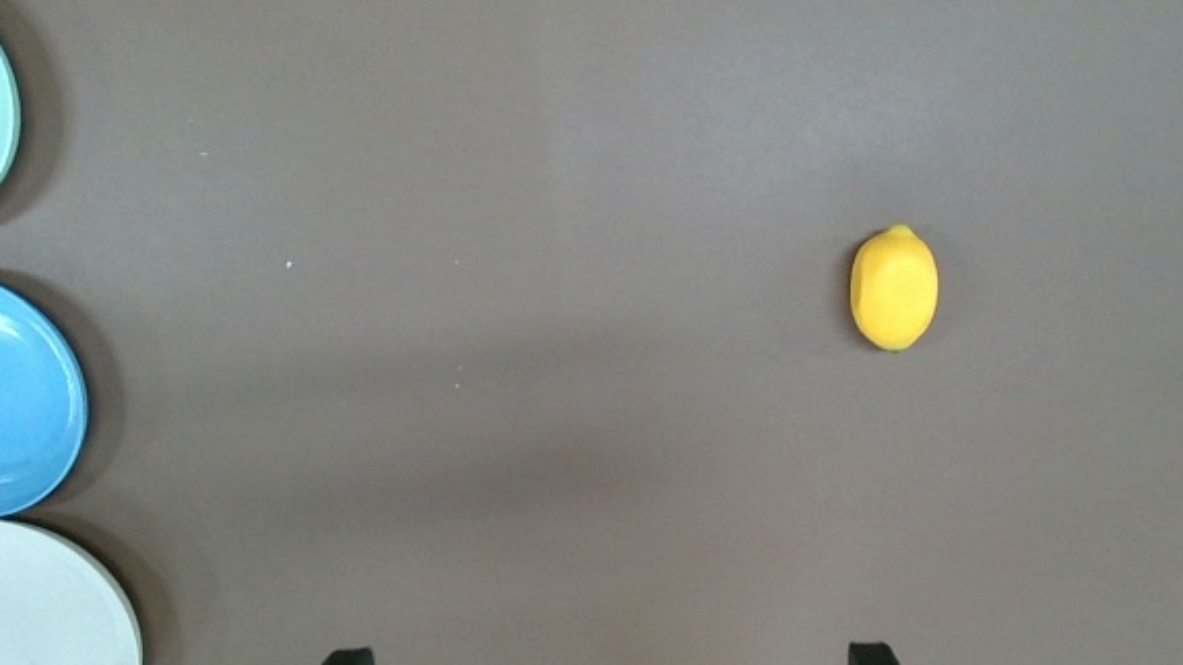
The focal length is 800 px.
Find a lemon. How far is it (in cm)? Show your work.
Position in the image: (892, 292)
Endpoints: (893, 228), (893, 350)
Size in pixels = 350 − 228 = 122 px
True size ≈ 8.8 cm
Distance = focal length × true size ÷ size in pixels = 800 × 8.8 ÷ 122 = 57.7 cm
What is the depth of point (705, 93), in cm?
58.6
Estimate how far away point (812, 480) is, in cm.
64.5
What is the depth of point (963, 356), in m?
0.623
